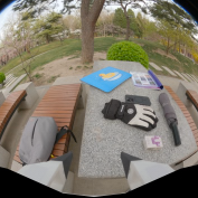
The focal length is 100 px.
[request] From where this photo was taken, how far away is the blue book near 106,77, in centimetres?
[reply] Roughly 67.1 cm from the viewpoint.
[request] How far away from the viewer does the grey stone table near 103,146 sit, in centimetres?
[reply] 31.8 cm from the camera.
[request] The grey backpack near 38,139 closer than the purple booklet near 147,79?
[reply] Yes.
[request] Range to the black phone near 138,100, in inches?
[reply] I'd estimate 19.7 in.
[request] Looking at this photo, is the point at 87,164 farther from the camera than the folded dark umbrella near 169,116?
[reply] No.
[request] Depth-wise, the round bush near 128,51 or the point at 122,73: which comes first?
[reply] It's the point at 122,73.
